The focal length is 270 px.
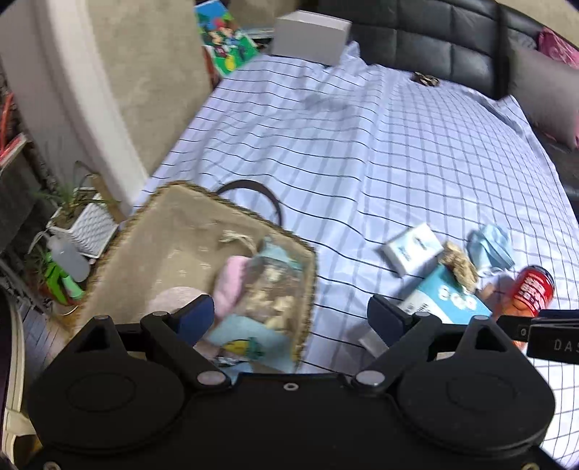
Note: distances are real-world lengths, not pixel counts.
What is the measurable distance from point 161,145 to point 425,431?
631mm

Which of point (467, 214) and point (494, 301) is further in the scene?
point (467, 214)

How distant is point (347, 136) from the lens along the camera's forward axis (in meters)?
0.442

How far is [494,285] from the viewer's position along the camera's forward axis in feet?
1.062

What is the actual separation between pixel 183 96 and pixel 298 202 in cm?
43.0

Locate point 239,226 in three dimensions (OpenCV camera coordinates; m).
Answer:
(-0.055, -0.009, 0.279)

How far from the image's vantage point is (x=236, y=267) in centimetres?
25.0

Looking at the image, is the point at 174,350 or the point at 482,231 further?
the point at 482,231

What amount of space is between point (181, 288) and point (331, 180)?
10.22 inches

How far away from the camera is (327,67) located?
627 millimetres

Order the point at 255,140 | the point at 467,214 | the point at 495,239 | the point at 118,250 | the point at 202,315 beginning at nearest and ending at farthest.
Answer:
1. the point at 202,315
2. the point at 118,250
3. the point at 495,239
4. the point at 467,214
5. the point at 255,140

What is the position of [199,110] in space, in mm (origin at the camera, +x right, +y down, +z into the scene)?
(-240, -327, 623)

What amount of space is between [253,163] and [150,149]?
0.256 m

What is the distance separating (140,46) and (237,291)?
50.9cm

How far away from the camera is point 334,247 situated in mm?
353

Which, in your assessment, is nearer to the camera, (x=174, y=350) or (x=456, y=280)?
(x=174, y=350)

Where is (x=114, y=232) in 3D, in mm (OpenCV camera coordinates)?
(-427, -8, 555)

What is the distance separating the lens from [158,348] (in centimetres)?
7.1

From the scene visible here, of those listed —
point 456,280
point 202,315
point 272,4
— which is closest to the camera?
point 202,315

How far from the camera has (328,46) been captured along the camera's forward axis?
0.586 m

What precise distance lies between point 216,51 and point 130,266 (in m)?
0.684

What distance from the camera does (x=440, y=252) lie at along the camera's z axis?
34.9 centimetres

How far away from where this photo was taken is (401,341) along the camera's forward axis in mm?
74
